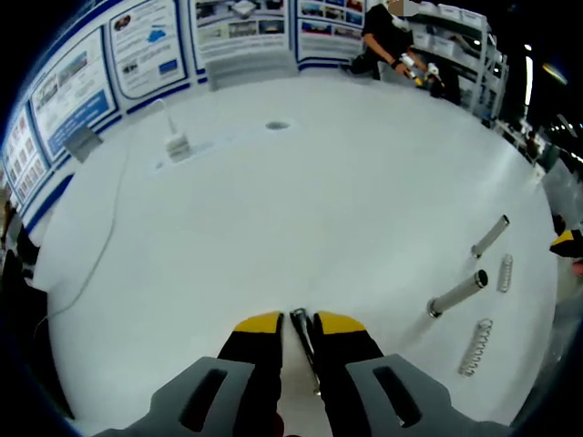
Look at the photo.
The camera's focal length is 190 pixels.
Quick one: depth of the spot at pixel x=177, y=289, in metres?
0.130 metres.

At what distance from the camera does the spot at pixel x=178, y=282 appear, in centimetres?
13.4 centimetres.

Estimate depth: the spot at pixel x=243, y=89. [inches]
22.5 inches.

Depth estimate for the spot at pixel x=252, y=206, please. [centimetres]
18.6 centimetres.

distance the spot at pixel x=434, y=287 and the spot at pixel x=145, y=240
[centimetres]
28.0 centimetres.

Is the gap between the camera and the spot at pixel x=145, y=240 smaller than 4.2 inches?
No.

